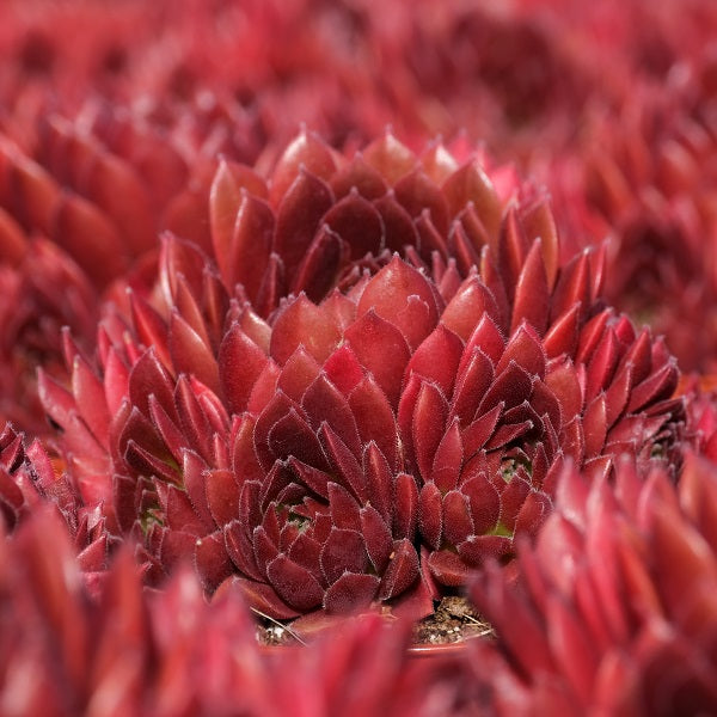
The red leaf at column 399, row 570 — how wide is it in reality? Just about 0.5 cm.
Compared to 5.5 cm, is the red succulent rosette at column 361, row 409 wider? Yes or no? Yes.
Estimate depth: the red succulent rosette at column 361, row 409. 28.7 cm or so.
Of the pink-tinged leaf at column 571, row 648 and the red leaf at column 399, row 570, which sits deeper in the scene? The red leaf is more distant.
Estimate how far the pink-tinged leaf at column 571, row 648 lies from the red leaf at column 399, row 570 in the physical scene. I get 5.8 cm.
